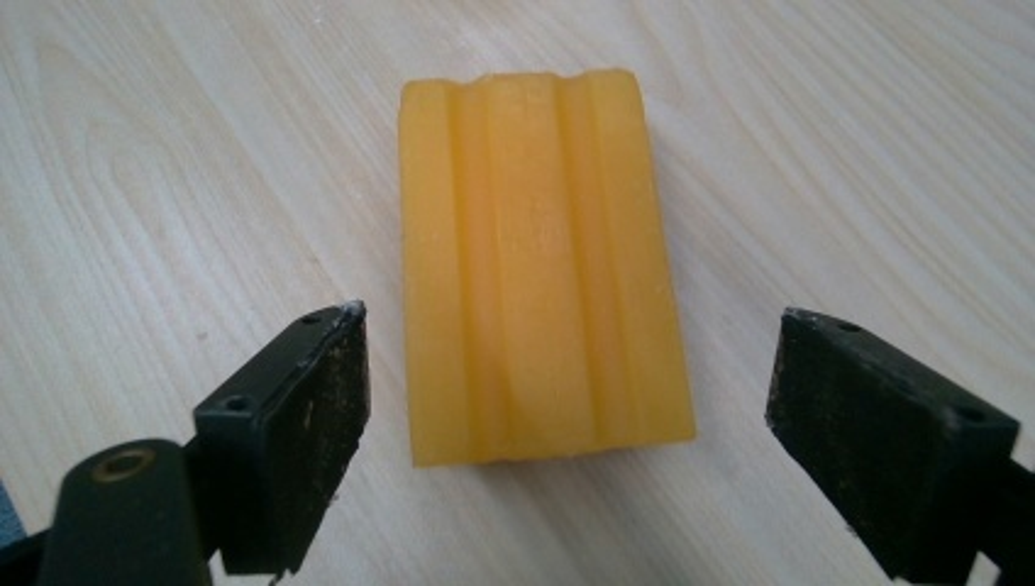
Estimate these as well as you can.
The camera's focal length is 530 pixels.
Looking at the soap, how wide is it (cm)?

Around 7.1 cm.

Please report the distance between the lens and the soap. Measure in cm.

Around 14.0 cm.

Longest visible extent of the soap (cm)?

Around 10.6 cm.

